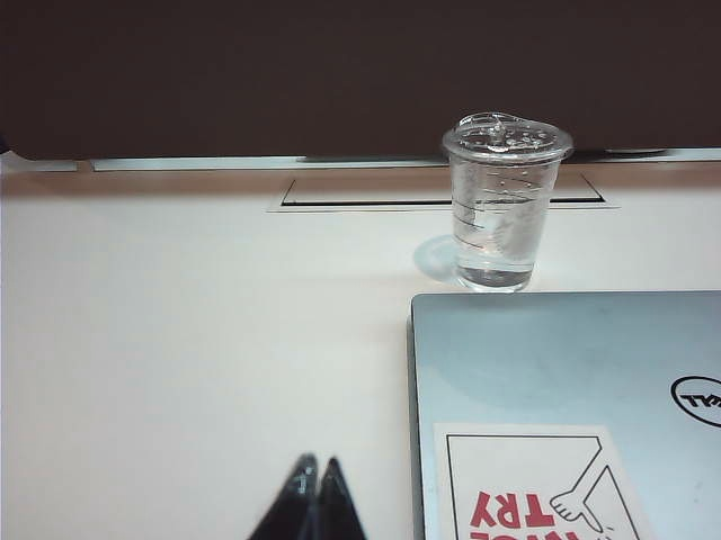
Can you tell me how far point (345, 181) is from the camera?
673mm

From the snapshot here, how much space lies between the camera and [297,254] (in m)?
0.497

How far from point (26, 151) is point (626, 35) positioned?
31.82 inches

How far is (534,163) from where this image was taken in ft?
1.186

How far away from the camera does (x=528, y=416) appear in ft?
0.917

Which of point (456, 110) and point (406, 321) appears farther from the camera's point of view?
point (456, 110)

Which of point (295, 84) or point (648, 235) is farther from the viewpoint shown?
point (295, 84)

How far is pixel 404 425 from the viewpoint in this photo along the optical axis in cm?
30.2

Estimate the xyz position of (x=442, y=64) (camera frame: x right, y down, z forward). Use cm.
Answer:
(8.9, -25.6, 63.4)

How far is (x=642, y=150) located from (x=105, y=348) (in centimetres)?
67.2

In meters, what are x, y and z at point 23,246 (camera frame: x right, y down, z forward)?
(-0.360, -0.025, 0.533)

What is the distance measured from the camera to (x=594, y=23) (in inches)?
23.55

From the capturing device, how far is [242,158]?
2.352ft

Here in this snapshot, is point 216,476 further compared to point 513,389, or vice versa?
point 513,389

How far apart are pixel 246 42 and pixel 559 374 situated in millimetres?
544

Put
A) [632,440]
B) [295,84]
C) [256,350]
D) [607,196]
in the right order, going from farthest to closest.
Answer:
[295,84]
[607,196]
[256,350]
[632,440]

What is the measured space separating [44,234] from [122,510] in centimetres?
40.8

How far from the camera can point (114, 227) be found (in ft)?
1.868

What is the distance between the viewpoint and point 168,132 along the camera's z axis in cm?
70.3

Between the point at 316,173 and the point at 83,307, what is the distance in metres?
0.362

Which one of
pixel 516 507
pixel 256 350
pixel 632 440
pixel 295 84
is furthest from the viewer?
pixel 295 84

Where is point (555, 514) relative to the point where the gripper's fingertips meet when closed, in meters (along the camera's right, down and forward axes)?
(0.092, 0.071, 0.134)

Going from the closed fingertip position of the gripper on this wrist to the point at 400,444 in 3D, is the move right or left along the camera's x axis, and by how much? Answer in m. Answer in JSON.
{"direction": "right", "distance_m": 0.026}

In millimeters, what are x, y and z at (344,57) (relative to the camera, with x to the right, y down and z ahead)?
(-32, -265, 636)

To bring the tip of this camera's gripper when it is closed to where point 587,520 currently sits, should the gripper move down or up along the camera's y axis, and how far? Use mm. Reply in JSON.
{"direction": "down", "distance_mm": 72}

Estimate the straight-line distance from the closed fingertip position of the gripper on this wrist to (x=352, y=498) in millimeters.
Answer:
183

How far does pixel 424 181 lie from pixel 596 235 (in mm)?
232
